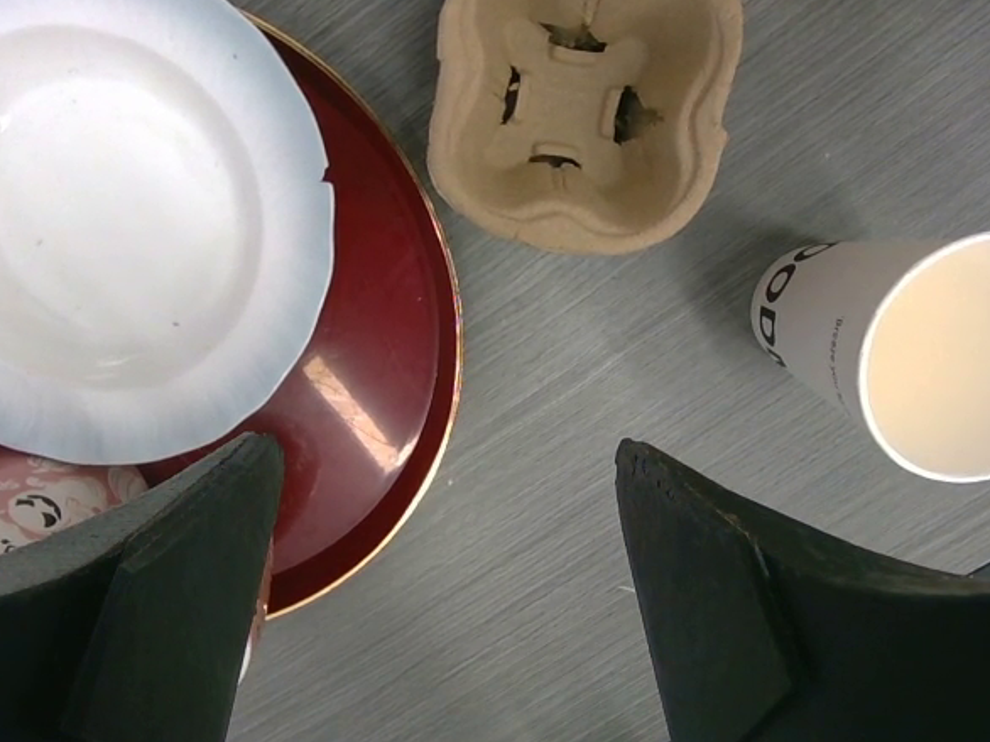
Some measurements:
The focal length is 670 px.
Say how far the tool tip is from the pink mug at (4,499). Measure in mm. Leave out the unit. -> 205
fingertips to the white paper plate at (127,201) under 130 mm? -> No.
